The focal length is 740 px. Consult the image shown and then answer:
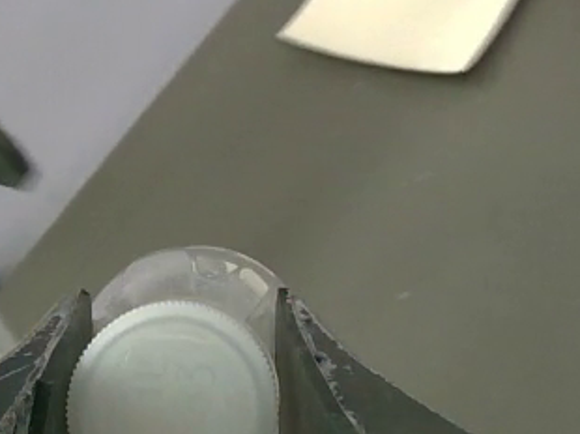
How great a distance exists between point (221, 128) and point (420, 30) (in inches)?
8.76

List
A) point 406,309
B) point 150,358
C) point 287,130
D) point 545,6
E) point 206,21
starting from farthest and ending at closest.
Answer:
1. point 206,21
2. point 287,130
3. point 545,6
4. point 406,309
5. point 150,358

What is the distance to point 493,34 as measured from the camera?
0.66 meters

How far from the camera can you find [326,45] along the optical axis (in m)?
0.74

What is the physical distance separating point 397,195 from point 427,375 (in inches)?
6.27

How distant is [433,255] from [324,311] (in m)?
0.10

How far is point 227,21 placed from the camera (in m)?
0.85

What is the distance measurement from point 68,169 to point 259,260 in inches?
12.60

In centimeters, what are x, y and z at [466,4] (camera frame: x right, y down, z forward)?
(15.9, -19.4, 68.6)

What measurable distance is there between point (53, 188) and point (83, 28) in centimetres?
19.6

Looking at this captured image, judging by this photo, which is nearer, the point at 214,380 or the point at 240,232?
the point at 214,380

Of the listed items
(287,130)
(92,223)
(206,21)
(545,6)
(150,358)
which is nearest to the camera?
(150,358)

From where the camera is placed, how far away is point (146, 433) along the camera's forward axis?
4.20 inches

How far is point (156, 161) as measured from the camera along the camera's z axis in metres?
0.80

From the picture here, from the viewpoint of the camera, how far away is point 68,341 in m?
0.11

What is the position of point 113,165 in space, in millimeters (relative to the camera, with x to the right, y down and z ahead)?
(-204, -59, 828)

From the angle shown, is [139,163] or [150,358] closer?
[150,358]

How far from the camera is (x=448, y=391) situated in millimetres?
549

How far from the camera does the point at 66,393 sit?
10.2 cm

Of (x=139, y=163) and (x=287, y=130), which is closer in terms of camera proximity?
(x=287, y=130)

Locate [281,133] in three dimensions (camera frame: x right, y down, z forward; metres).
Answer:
(-0.010, -0.083, 0.734)

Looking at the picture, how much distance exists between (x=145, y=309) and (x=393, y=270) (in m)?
0.52

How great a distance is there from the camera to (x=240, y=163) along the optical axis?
0.74m
